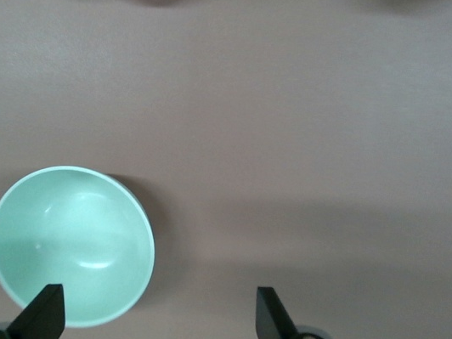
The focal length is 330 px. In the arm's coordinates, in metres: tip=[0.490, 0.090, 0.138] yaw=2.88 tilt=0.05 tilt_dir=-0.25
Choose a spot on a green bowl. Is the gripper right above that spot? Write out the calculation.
Green bowl: at (68, 227)
Going straight down, the gripper lands at: (180, 219)
Offset right in the image ≈ -0.106 m
Offset up in the image ≈ -0.006 m
Image right, in the arm's axes = (cos(yaw), sin(yaw)) = (cos(2.88), sin(2.88)) = (-0.966, 0.259)
Image up, in the arm's axes = (-sin(yaw), cos(yaw)) = (-0.259, -0.966)
Move = offset right × image right + offset up × image up = -0.106 × (-0.966, 0.259) + (-0.006) × (-0.259, -0.966) = (0.104, -0.022) m
Target = tip + move = (0.490, 0.090) + (0.104, -0.022) = (0.594, 0.068) m
Distance to move = √(0.104² + (-0.022)²) = 0.106 m
Lined up (within 0.02 m)? 0.106 ≥ 0.02, so no
